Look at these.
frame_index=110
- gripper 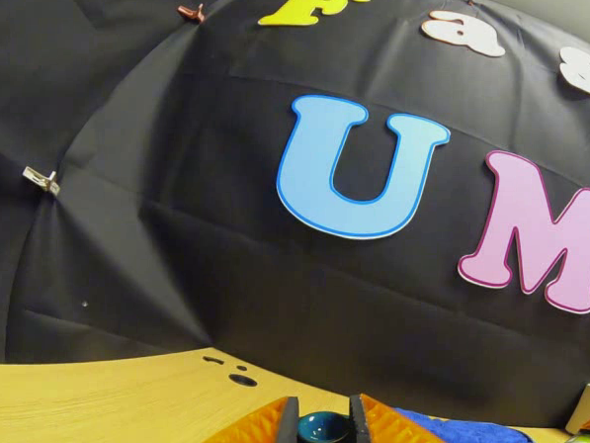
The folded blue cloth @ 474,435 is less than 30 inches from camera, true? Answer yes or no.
yes
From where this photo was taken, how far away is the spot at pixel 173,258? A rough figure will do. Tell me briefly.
It's about 26 inches away.
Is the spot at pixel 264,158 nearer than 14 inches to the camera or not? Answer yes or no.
no
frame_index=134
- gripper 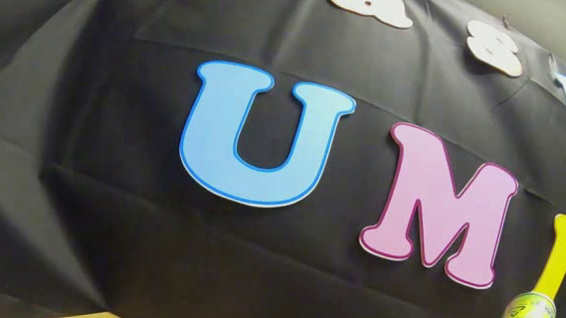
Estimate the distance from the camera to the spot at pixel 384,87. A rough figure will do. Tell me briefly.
It's roughly 28 inches from the lens.
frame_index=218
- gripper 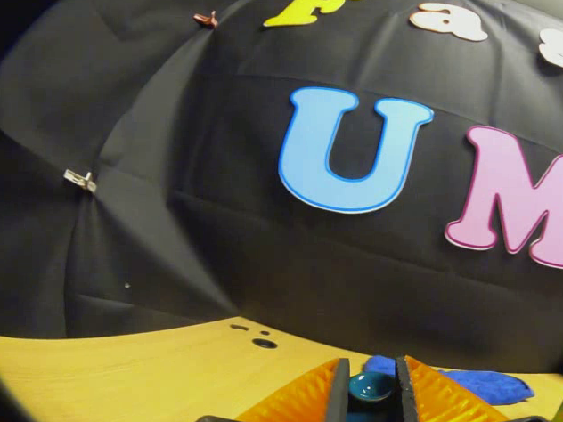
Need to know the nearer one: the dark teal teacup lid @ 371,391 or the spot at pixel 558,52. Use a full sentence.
The dark teal teacup lid @ 371,391 is closer to the camera.
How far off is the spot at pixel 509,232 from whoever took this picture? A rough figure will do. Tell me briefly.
I'd say 17 inches.
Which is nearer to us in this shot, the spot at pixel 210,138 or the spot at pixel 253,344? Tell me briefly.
Should be the spot at pixel 253,344.
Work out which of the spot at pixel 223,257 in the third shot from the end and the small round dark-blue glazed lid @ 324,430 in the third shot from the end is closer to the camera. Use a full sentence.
That's the small round dark-blue glazed lid @ 324,430 in the third shot from the end.
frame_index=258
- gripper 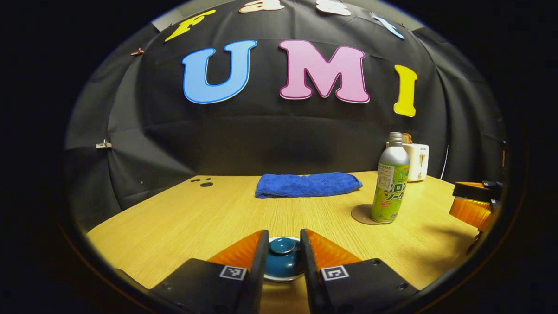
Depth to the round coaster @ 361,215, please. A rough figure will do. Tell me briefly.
Somewhere near 10 inches.
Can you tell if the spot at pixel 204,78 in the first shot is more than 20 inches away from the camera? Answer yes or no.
yes
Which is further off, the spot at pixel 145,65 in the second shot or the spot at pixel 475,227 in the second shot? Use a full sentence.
The farther one is the spot at pixel 145,65 in the second shot.
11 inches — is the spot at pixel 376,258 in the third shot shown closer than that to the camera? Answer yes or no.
no
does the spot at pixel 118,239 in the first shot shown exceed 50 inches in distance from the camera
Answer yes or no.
no
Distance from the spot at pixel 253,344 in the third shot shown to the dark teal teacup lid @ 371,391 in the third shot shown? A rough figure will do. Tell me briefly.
20 inches or so.
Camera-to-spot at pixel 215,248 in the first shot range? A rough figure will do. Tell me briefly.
Depth: 25 inches.
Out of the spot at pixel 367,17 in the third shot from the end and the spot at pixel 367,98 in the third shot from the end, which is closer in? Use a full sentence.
The spot at pixel 367,98 in the third shot from the end is closest.
